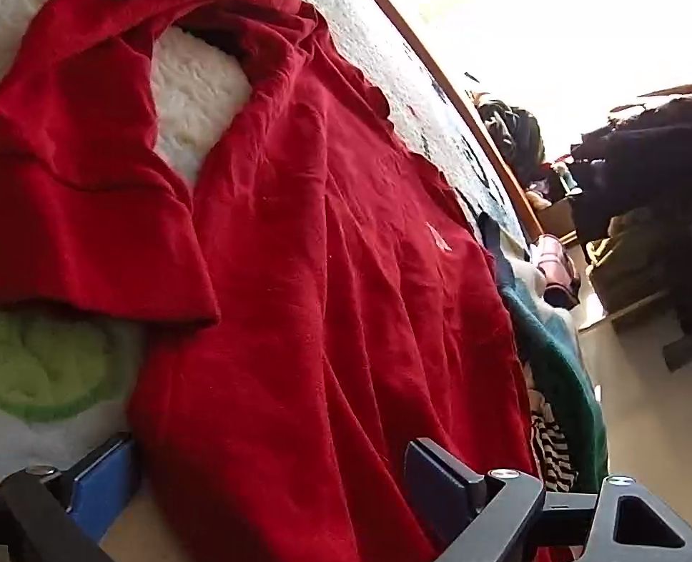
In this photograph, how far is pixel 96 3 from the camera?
174 millimetres

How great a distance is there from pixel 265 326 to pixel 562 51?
2767 millimetres

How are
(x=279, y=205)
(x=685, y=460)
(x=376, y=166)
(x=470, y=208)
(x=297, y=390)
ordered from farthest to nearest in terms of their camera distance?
(x=685, y=460) → (x=470, y=208) → (x=376, y=166) → (x=279, y=205) → (x=297, y=390)

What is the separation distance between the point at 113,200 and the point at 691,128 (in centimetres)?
168.4

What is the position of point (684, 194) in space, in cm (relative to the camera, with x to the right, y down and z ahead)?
(101.5, -26.9, 133.5)

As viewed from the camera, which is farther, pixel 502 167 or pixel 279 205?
pixel 502 167

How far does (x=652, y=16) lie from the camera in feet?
7.103

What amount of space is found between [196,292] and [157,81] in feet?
0.481

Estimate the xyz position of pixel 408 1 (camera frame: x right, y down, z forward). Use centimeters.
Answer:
(33.5, -134.5, 230.4)

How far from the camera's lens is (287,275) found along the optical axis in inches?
7.84

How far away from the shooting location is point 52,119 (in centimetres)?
15.8

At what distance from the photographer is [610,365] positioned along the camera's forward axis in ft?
5.438

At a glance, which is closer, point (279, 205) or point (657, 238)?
point (279, 205)

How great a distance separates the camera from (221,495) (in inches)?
5.25

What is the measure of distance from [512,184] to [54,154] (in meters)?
1.936

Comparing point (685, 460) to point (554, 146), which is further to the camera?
point (554, 146)

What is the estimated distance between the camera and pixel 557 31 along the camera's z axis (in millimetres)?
2327

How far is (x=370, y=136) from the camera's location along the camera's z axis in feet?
1.494

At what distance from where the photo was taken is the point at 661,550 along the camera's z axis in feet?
0.214

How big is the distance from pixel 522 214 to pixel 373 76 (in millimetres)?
1478

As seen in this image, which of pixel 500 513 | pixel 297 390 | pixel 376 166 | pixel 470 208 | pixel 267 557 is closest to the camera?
pixel 500 513

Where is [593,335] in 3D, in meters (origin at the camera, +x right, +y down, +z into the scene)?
(0.906, 0.182, 1.777)

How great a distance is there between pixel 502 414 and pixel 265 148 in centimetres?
26.8
